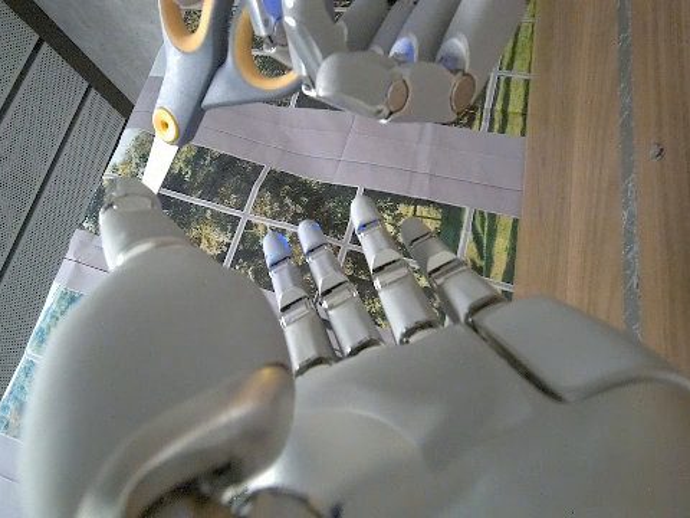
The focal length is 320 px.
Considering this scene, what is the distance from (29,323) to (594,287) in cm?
170.0

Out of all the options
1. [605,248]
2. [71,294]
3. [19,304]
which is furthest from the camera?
[19,304]

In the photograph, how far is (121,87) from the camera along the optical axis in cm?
138.5

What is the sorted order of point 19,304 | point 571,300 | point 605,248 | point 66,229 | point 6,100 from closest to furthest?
point 605,248, point 571,300, point 6,100, point 19,304, point 66,229

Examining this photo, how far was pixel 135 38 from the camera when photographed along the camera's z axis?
112.9 cm

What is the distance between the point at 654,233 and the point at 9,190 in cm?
162.9

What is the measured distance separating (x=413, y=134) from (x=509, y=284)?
1.034 feet

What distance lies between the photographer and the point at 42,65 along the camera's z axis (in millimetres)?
1108

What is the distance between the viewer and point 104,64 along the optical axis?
1.272 metres

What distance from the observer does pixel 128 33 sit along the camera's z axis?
3.668ft

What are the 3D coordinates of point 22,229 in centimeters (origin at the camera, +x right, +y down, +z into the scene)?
(-118.1, -9.8, 110.4)

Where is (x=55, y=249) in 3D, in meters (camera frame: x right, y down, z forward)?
(-1.169, -0.034, 1.223)

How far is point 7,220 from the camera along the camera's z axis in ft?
3.479

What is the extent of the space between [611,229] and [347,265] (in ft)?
1.172

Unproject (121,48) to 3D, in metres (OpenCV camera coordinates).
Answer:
(-0.853, -0.735, 1.185)

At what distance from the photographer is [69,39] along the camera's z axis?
1.181m

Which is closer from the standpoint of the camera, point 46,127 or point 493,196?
point 493,196

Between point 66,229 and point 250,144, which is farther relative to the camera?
point 66,229

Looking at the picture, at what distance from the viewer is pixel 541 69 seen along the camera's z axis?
1.912 feet

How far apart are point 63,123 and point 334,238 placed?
131.8 cm

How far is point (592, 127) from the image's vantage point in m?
0.375

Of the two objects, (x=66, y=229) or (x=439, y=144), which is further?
(x=66, y=229)

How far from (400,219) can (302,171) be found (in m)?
0.219
